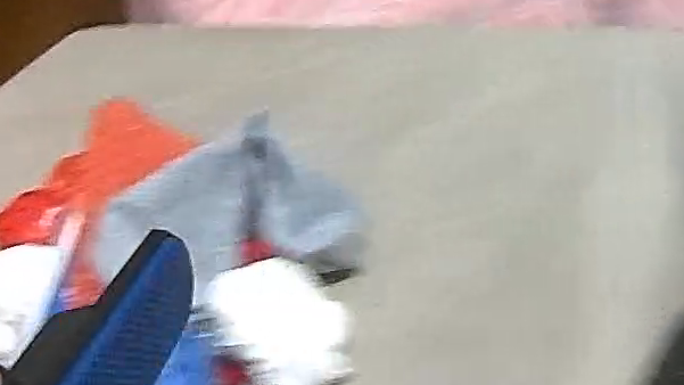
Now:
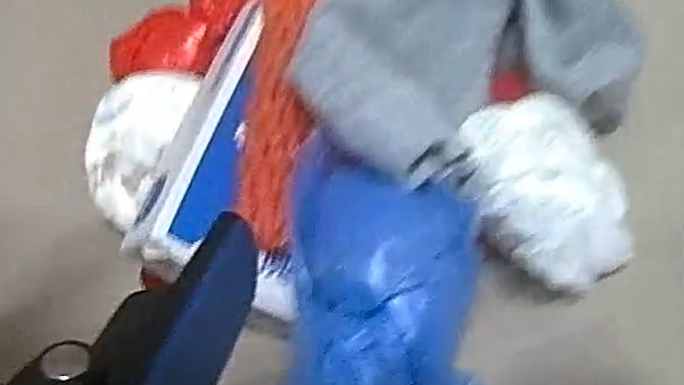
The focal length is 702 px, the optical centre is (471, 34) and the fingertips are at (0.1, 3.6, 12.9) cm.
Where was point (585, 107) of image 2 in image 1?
[315, 263]
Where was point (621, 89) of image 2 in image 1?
[349, 245]
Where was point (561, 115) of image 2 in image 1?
[290, 271]
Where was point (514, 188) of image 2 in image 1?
[246, 326]
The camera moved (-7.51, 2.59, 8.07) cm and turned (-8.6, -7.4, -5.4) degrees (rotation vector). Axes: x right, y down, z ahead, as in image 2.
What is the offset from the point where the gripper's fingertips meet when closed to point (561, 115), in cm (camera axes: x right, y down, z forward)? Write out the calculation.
In image 1: (290, 271)
Lens distortion: too large to triangulate
Depth: about 20.8 cm
Right of the camera = (x - centre x) * depth / focal length = (561 - 471) * 20.8 / 702 = 2.7 cm
Down from the camera = (y - centre y) * depth / focal length = (115 - 34) * 20.8 / 702 = 2.4 cm
Offset = (right, down, depth) - fingertips = (2.7, 2.4, 20.8) - (0.1, 3.6, 12.9) = (2.6, -1.2, 7.9) cm
Would closing now pinch that exact spot? no
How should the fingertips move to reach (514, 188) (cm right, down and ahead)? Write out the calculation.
In image 1: (246, 326)
Lens distortion: too large to triangulate
Depth: about 18.5 cm
Right of the camera = (x - centre x) * depth / focal length = (514 - 471) * 18.5 / 702 = 1.1 cm
Down from the camera = (y - centre y) * depth / focal length = (188 - 34) * 18.5 / 702 = 4.1 cm
Offset = (right, down, depth) - fingertips = (1.1, 4.1, 18.5) - (0.1, 3.6, 12.9) = (1.0, 0.5, 5.6) cm
Would closing now pinch that exact spot? no
